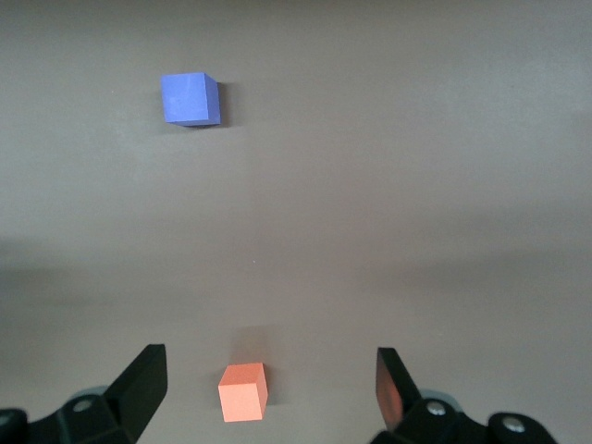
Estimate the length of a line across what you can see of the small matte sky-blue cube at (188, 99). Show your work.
True size ≈ 7.5 cm
Edges: (163, 102), (218, 97)
Apparent size = sqrt((218 - 163)^2 + (102 - 97)^2) = 55 px
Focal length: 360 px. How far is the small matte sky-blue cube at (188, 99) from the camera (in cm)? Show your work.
Depth = focal length * true size / apparent size = 360 * 7.5 / 55 = 49.1 cm
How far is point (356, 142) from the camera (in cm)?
52.5
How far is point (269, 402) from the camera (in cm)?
61.2
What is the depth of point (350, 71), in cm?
50.8
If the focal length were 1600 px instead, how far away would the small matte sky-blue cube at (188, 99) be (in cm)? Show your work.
Depth = focal length * true size / apparent size = 1600 * 7.5 / 55 = 218.2 cm
